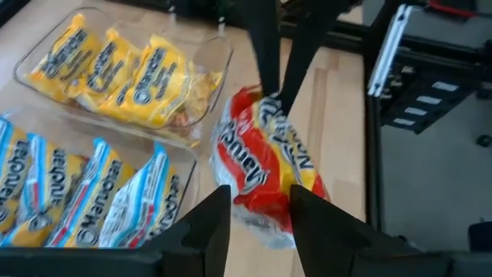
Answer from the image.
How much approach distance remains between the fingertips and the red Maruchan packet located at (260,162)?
Estimated 0.5 in.
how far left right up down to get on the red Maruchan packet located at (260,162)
Needs 0.0 in to the right and 0.4 in up to point at the red Maruchan packet located at (260,162).
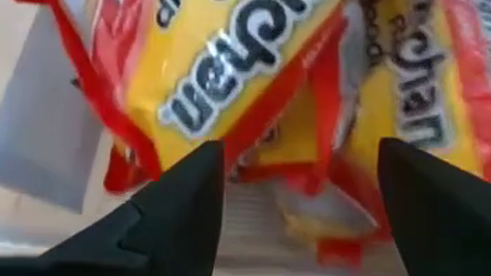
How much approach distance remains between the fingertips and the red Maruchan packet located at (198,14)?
Estimated 0.8 in.
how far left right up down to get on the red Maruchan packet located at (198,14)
Needs 1.0 in to the left and 1.3 in up to point at the red Maruchan packet located at (198,14).
